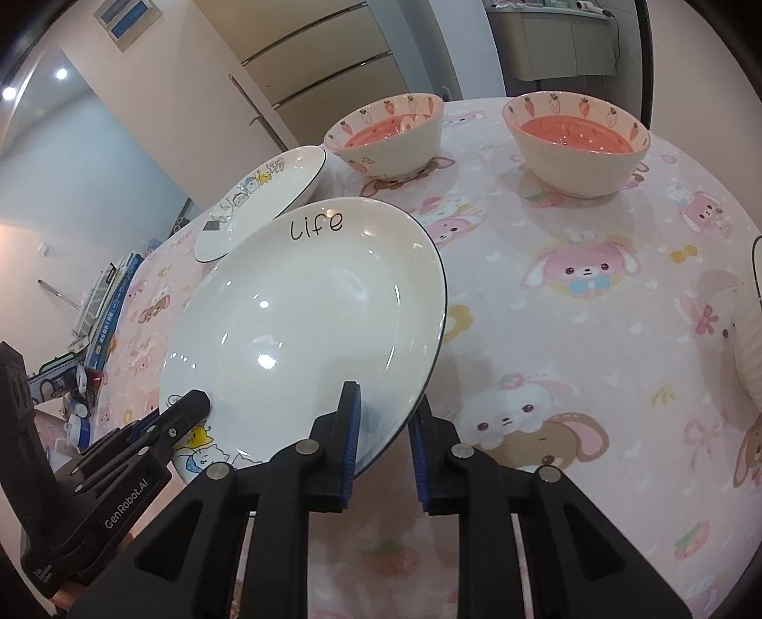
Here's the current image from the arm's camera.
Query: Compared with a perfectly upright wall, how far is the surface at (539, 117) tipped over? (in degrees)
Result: 25°.
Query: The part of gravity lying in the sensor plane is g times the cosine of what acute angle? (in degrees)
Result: 52°.
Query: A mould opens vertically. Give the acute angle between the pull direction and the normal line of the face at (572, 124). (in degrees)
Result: 61°.
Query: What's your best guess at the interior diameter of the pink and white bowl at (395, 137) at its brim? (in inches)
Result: 4.5 in.
